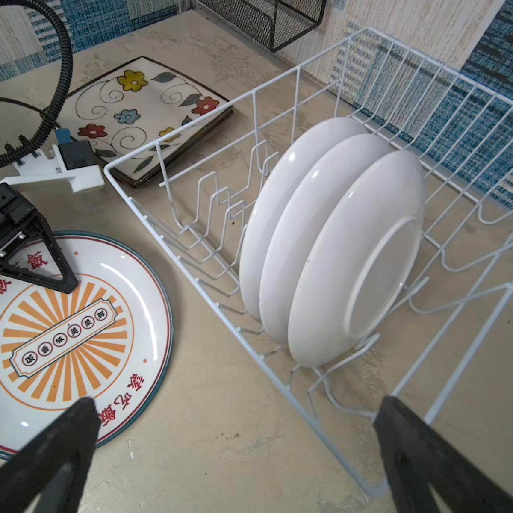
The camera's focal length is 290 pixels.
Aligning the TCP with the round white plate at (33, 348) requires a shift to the left.
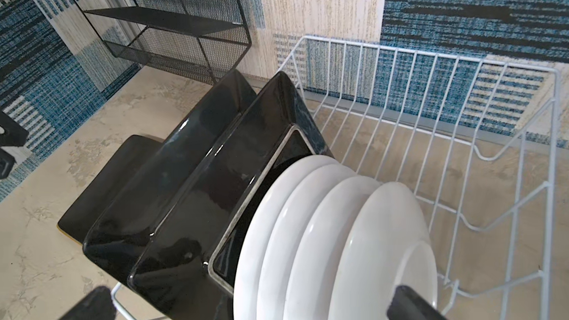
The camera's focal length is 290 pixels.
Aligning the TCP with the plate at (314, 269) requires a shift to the right.
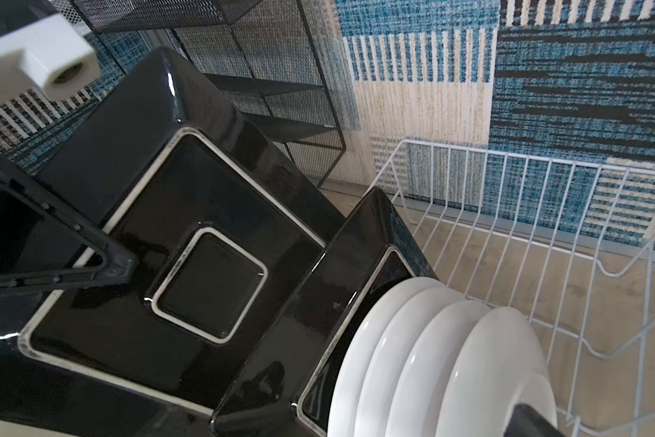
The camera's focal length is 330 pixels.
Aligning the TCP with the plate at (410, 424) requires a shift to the right.
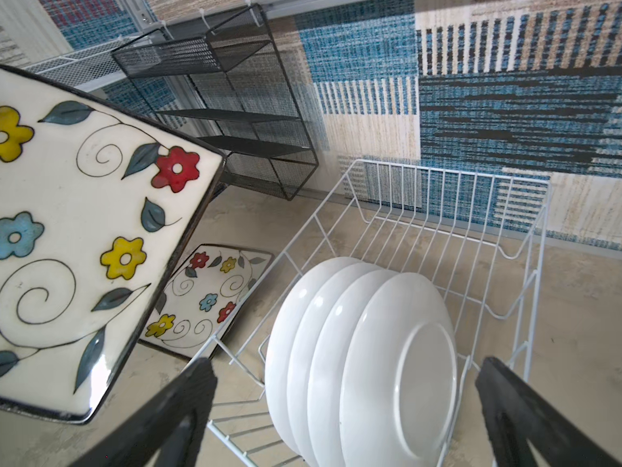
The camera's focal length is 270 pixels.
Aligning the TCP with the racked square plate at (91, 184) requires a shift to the left.
